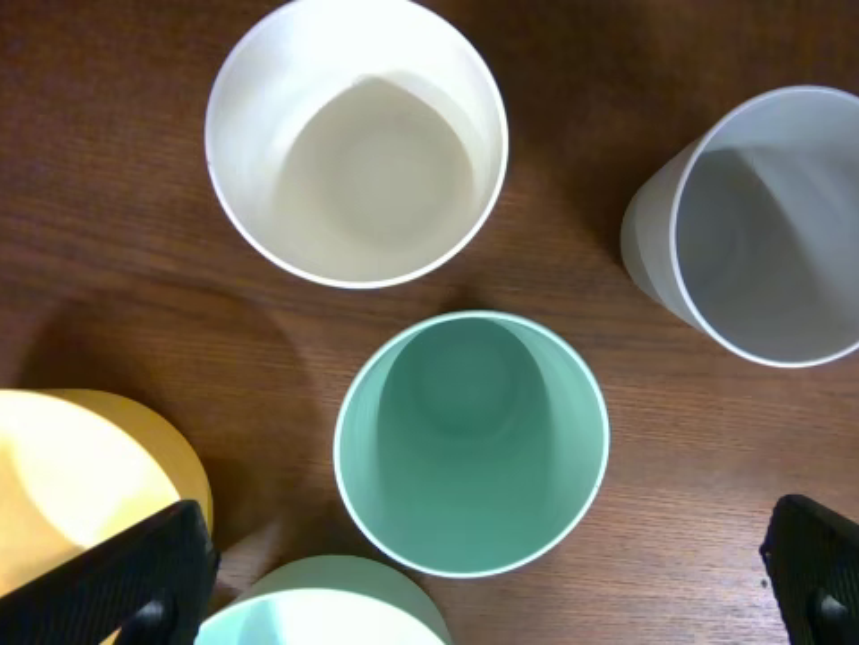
Which side of the green cup at 471,436, left or right from the camera's view, can a gripper come in from sideways with no risk of bumping the white cup at 777,224? Format: JSON -> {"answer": "left"}
If this photo were mirrored by mistake, on which side of the white cup at 777,224 would the green cup at 471,436 appear, right or left? Format: JSON -> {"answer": "right"}
Suppose the image is a map with north at the top. Is the green cup at 471,436 north of the white cup at 777,224? Format: JSON -> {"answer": "no"}
